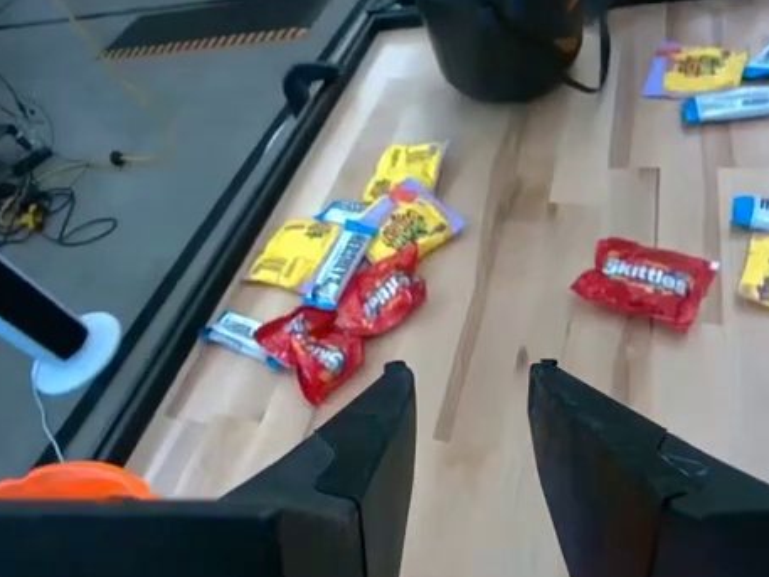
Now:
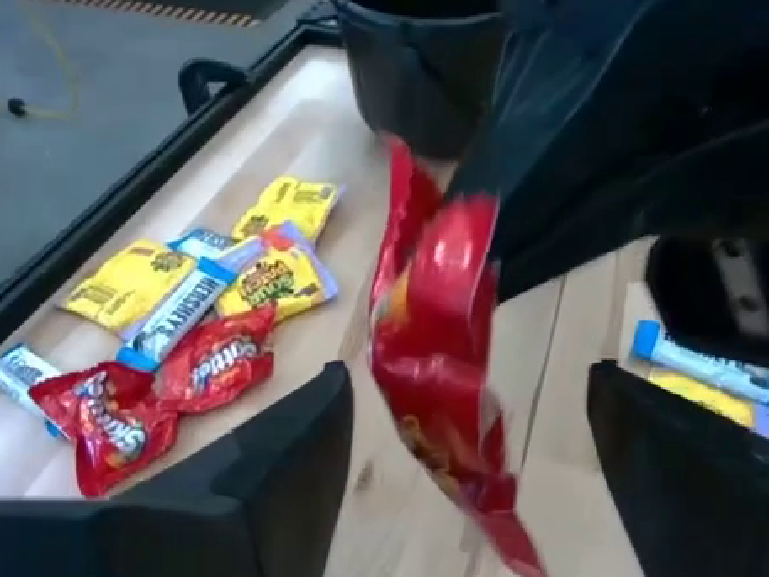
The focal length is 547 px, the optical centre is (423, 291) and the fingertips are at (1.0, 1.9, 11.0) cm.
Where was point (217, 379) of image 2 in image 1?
[386, 307]
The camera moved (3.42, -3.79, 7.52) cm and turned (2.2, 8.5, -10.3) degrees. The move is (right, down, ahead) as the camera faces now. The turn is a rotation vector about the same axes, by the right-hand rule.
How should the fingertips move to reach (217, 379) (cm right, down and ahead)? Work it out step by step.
Same point in image 1: (386, 307)
Lens distortion: small
With the camera's turn undone = (386, 307) rotated by (-2.2, -8.5, 10.3) degrees = (299, 314)
Parallax in x = 299 - 217 = 82 px
Pixels from centre = 299 - 423 = -124 px
Depth = (focal length · move right - pixels from centre · move ahead) / parallax = (547 · 3.42 - (-124) · 7.52) / 82 = (1870.74 - (-932.48)) / 82 = 2803.22 / 82 = 34.2 cm
Right of the camera = (x - centre x) · depth / focal length = (217 - 423) · 34.2 / 547 = -12.9 cm
Down from the camera = (y - centre y) · depth / focal length = (379 - 291) · 34.2 / 547 = 5.5 cm
Offset = (right, down, depth) - fingertips = (-12.9, 5.5, 34.2) - (1.0, 1.9, 11.0) = (-13.9, 3.6, 23.2) cm
Between the fingers? no
